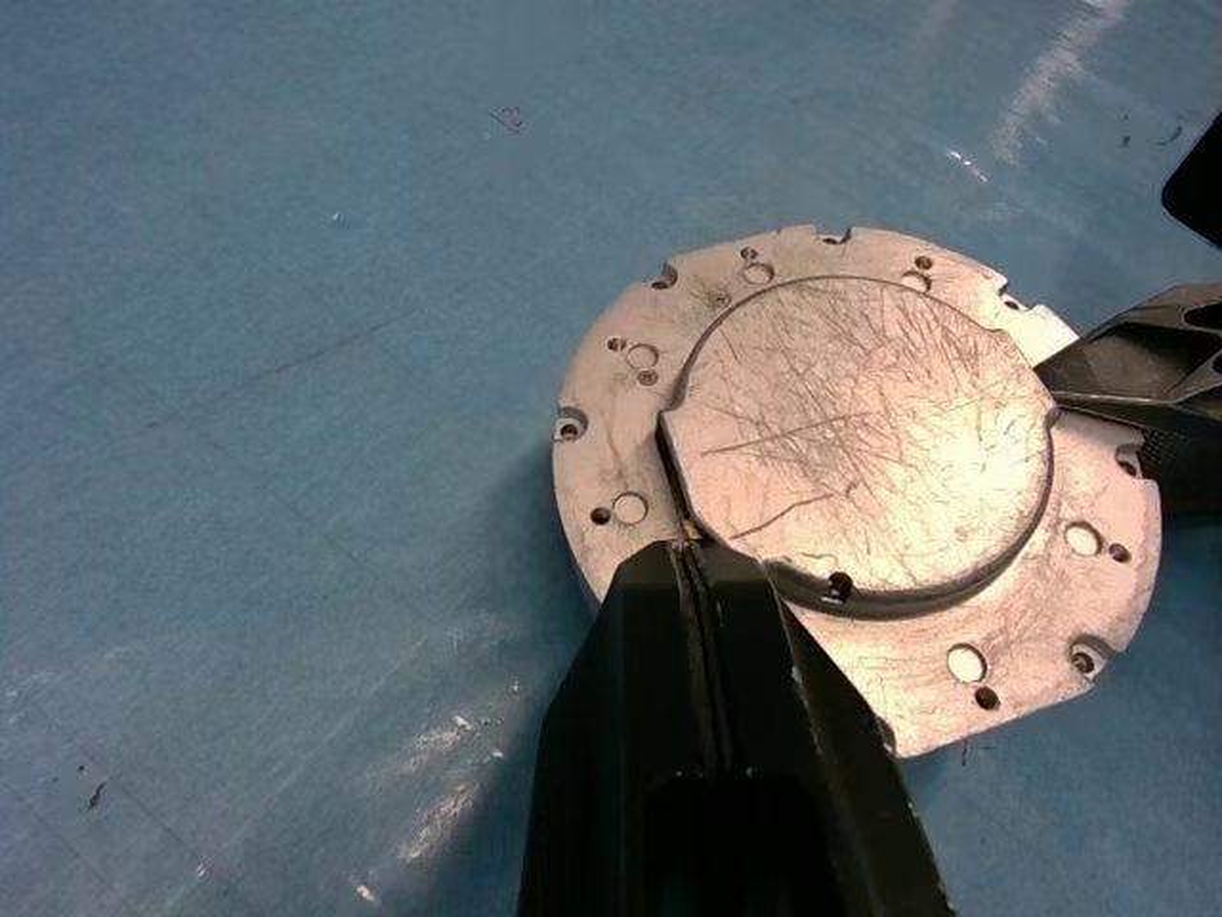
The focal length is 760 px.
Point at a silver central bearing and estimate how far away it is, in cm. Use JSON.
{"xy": [808, 396], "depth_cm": 11.6}
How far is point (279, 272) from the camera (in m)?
0.17
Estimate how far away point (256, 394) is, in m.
0.15
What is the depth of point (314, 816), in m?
0.11
